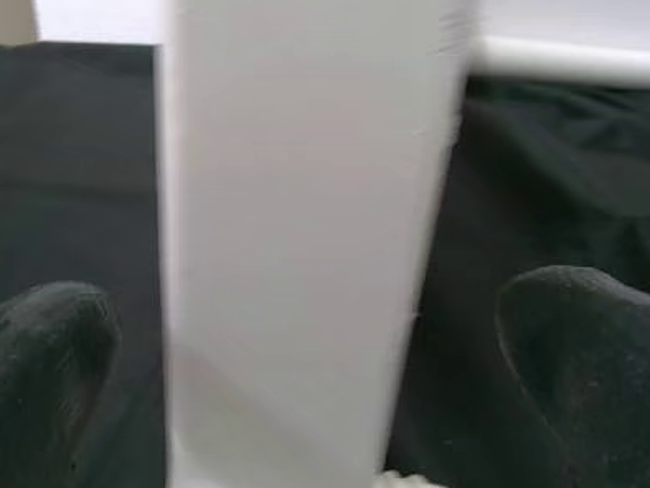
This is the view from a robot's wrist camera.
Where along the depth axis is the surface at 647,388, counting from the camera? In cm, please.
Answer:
7 cm
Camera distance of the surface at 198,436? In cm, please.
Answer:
10 cm
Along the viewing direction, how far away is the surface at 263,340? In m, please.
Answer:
0.09 m
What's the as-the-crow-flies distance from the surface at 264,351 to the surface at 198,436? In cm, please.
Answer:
2 cm
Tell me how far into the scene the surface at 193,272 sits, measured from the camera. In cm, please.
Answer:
8 cm
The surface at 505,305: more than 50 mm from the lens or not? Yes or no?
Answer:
Yes
